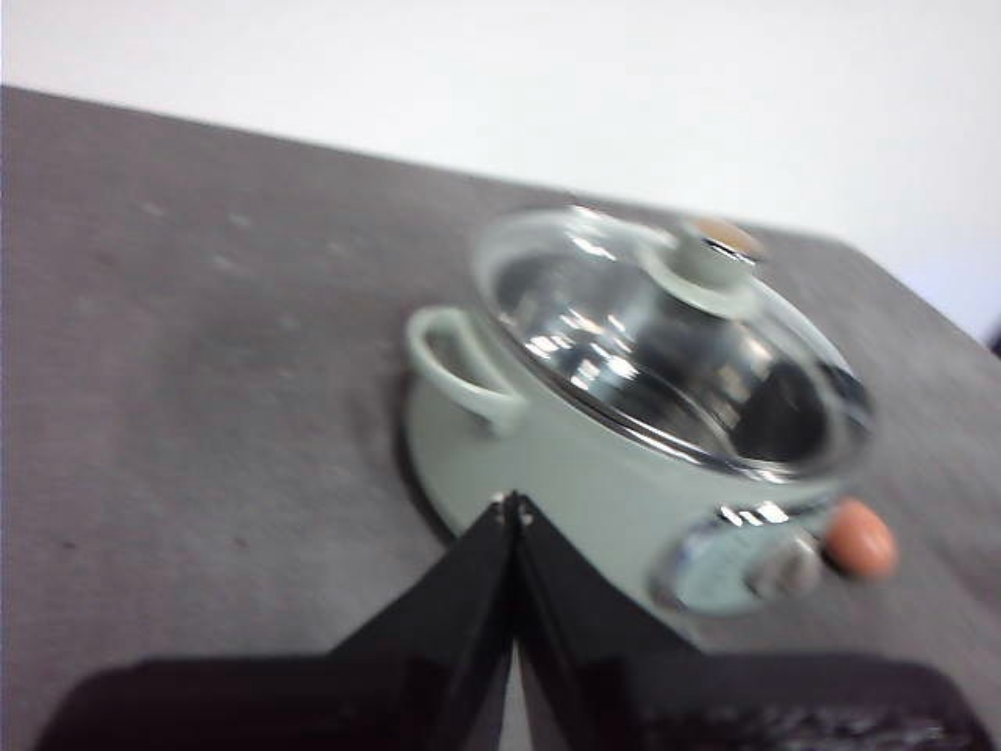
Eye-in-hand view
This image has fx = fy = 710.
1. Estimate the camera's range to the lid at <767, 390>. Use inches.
18.4 in
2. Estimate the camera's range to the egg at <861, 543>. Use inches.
19.0 in
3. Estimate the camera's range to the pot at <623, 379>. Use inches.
19.9 in
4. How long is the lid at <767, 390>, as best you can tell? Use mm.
240 mm
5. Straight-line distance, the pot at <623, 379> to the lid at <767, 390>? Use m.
0.096 m
